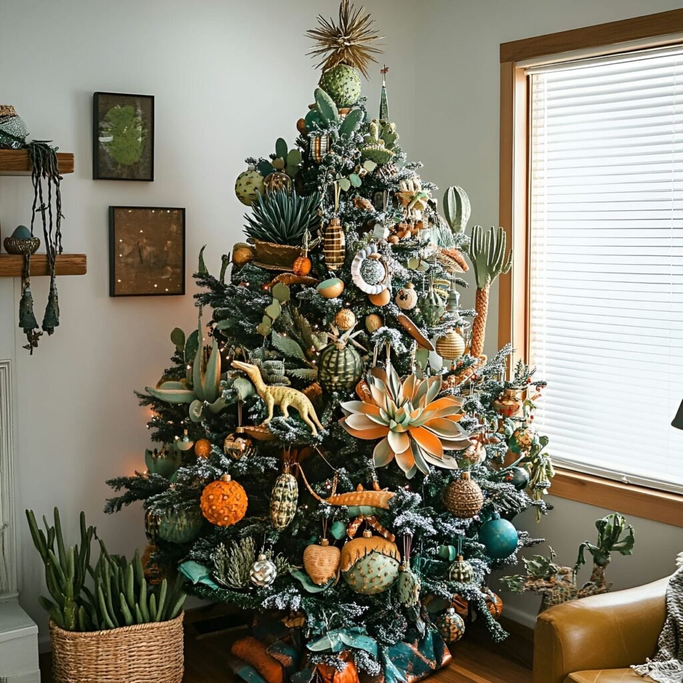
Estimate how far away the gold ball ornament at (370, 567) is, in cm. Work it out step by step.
Edge pixels: (368, 532), (368, 595)
Real size ≈ 19.1 cm
Size in the image = 595 - 532 = 63 px
Focal length ≈ 840 px
Depth = focal length * real size / size in the image = 840 * 19.1 / 63 = 254.7 cm
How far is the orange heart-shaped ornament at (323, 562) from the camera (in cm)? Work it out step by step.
Edge pixels: (323, 538), (323, 586)
Real size ≈ 14.3 cm
Size in the image = 586 - 538 = 48 px
Depth = focal length * real size / size in the image = 840 * 14.3 / 48 = 250.2 cm
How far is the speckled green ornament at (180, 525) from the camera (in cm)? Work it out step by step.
Edge pixels: (158, 525), (201, 525)
Real size ≈ 13.2 cm
Size in the image = 201 - 158 = 43 px
Depth = focal length * real size / size in the image = 840 * 13.2 / 43 = 257.9 cm
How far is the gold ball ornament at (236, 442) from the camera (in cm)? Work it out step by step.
Edge pixels: (225, 455), (249, 438)
Real size ≈ 9.0 cm
Size in the image = sqrt((249 - 225)^2 + (455 - 438)^2) = 29 px
Depth = focal length * real size / size in the image = 840 * 9.0 / 29 = 260.7 cm
